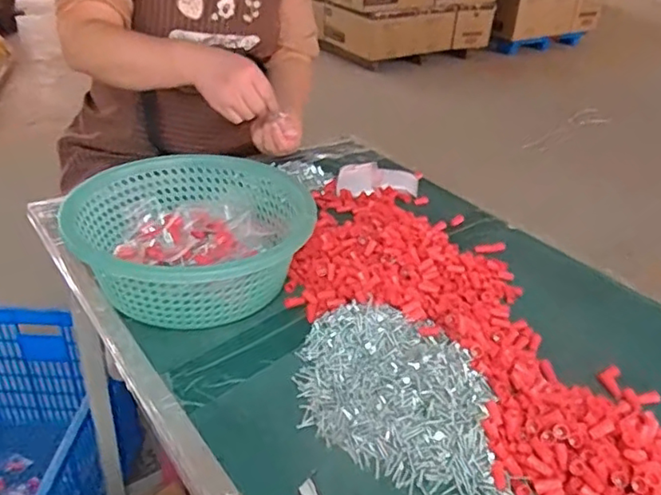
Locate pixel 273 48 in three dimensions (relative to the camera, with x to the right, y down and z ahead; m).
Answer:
(-0.114, -0.399, 1.194)

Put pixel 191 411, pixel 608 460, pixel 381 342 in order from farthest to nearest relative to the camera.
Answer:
pixel 381 342 → pixel 191 411 → pixel 608 460

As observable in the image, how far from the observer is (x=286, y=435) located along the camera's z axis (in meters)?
0.54

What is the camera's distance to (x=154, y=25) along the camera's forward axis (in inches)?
39.70

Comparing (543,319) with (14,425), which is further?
(14,425)

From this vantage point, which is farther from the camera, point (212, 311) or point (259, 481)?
point (212, 311)

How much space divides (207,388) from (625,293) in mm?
521

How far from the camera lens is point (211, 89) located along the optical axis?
0.86 metres

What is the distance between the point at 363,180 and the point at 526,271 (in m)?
0.30

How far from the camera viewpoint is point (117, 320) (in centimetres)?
64.6

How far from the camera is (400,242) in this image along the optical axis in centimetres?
77.0

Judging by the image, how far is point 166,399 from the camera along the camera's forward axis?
1.834 feet

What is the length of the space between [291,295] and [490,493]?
1.044 feet

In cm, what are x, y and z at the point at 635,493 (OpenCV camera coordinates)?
(23.8, 19.1, 46.4)

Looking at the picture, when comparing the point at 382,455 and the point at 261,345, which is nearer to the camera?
the point at 382,455

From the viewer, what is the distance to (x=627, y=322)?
0.71 meters

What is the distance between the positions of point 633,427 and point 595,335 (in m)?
0.18

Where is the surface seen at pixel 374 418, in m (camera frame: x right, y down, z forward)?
(0.040, 0.155, 0.541)

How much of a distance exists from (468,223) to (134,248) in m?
0.49

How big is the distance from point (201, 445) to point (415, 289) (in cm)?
30.6

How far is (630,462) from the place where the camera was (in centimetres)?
48.6

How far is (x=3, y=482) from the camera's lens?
138.6 cm

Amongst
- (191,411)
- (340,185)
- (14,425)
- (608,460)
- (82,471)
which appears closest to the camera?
(608,460)
